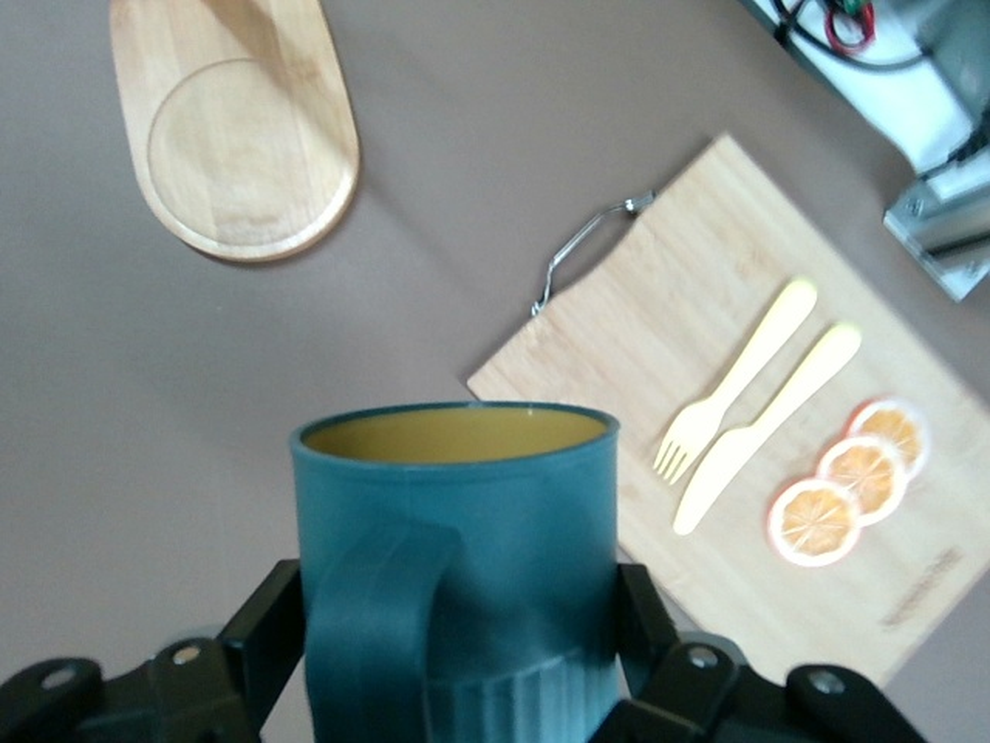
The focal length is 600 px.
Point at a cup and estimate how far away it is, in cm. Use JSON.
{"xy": [458, 519], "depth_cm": 10.6}
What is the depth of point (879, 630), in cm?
39.0
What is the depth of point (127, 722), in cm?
10.0
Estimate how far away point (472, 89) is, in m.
0.397
